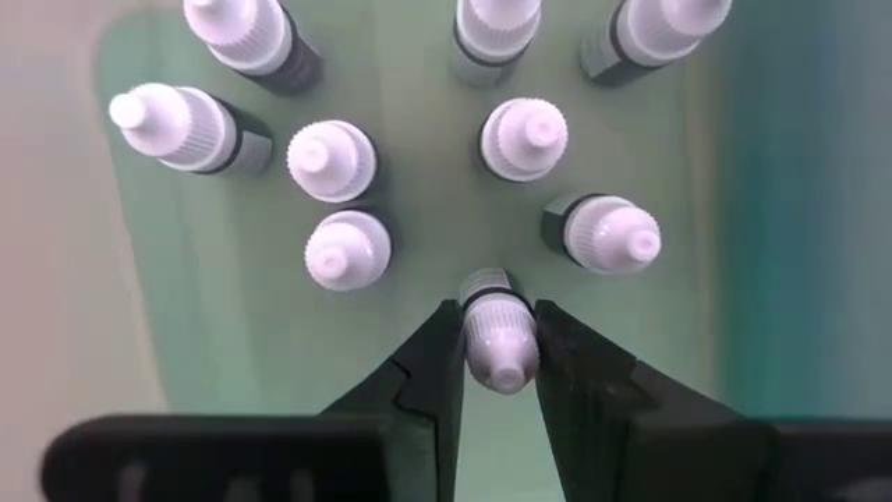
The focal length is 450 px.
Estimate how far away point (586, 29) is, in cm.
12.7
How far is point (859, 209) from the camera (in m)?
0.134
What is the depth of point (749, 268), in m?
0.135
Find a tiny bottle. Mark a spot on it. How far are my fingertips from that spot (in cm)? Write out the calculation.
Where the fingertips would meet: pixel (487, 327), depth ≈ 10.9 cm
Tiny bottle: pixel (184, 127), depth ≈ 8.9 cm
Forward = object depth − fingertip depth = 8.9 − 10.9 = -2.0 cm
Right of the fingertips ≈ -6.2 cm
Down from the fingertips ≈ -4.3 cm
Straight-line distance = √(forward² + right² + down²) = √((-2.0)² + (-6.2)² + (-4.3)²) = 7.8 cm
